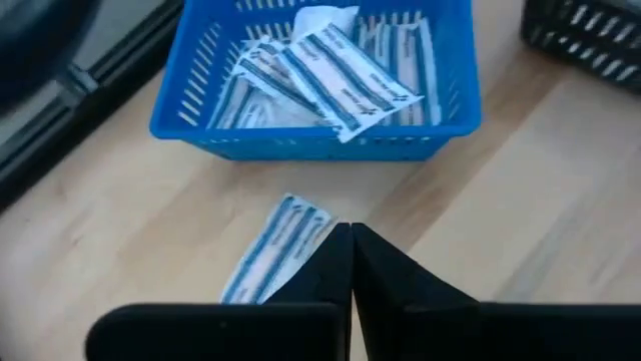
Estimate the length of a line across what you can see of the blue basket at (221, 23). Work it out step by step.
True span: about 15.5 cm
Edge pixels: (164, 80), (477, 80)
Span in the image = 477 - 164 = 313 px
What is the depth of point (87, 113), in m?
0.234
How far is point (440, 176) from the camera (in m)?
0.183
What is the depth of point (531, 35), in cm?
18.8
